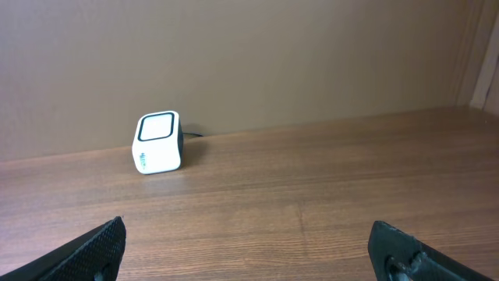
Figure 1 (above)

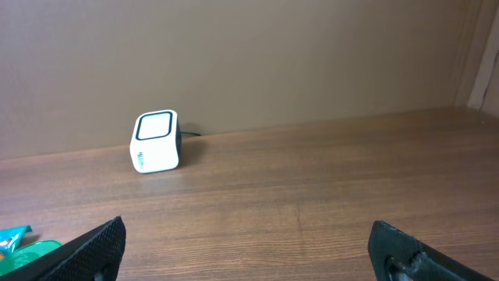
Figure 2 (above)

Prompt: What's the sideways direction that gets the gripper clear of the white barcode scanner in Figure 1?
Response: right

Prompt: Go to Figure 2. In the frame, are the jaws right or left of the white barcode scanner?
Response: right

